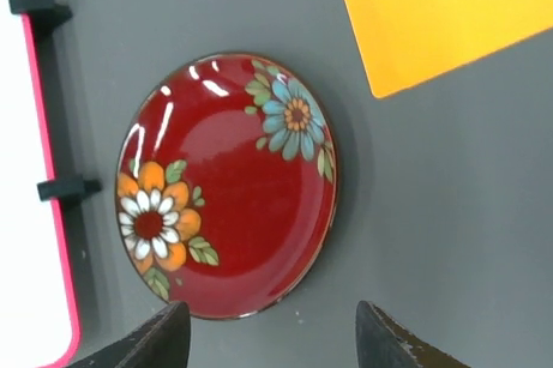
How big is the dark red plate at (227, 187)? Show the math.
True size ≈ 15.4 cm
Edge pixels: (226, 54), (226, 318)
Apparent size = 318 − 54 = 264 px
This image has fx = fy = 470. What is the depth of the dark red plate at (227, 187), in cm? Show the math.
Distance from the camera = focal length × true size ÷ apparent size = 470 × 15.4 ÷ 264 = 27.4 cm
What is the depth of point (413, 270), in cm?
24.5
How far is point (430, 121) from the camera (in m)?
0.242
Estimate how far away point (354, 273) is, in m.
0.259
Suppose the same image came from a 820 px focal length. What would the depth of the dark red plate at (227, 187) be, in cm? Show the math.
Distance from the camera = focal length × true size ÷ apparent size = 820 × 15.4 ÷ 264 = 47.8 cm
